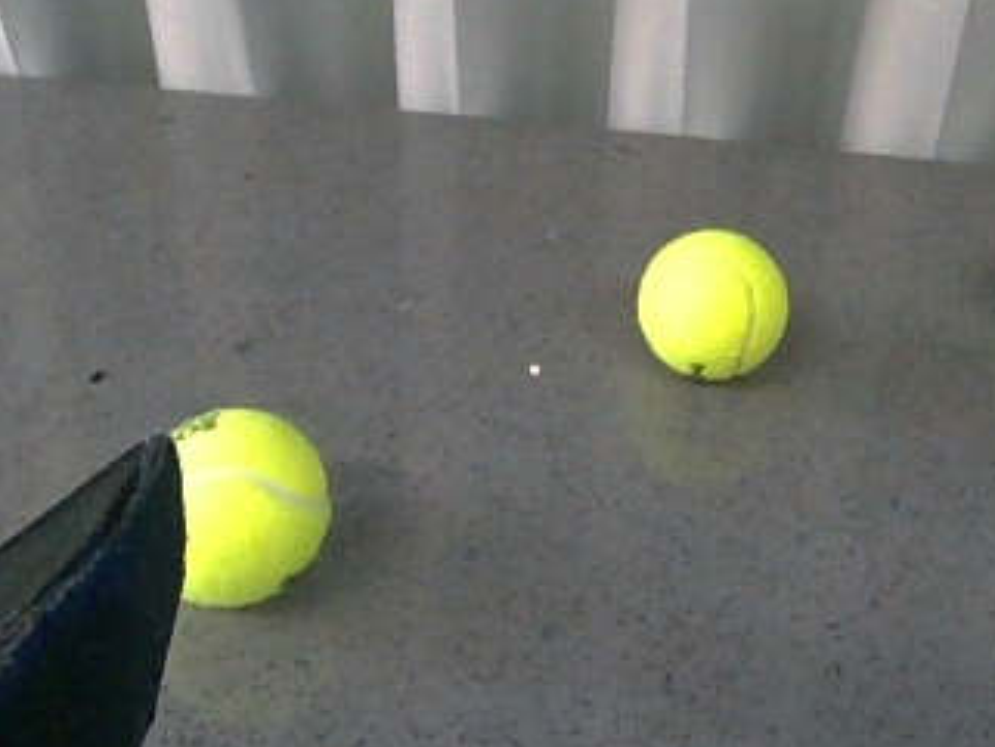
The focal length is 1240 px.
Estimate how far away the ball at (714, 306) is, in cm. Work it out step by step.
Actual size ≈ 6.5 cm
Opposite edges: (714, 230), (714, 379)
Apparent size = 379 − 230 = 149 px
Distance = focal length × actual size ÷ apparent size = 1240 × 6.5 ÷ 149 = 54.1 cm
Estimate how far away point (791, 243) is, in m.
0.671
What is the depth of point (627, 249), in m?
0.653
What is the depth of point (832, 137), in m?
0.758
